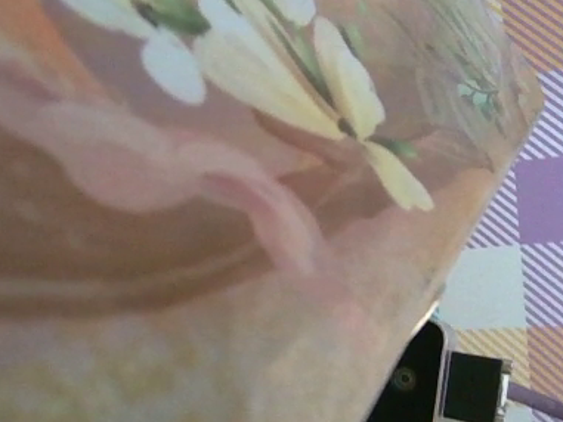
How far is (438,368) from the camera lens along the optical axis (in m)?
0.19

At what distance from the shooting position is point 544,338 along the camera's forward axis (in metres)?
0.61

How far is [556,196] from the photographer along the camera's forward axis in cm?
61.9

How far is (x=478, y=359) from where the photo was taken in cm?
19.0

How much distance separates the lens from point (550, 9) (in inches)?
24.75

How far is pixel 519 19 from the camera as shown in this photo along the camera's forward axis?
637 mm

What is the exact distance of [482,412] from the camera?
18.6cm
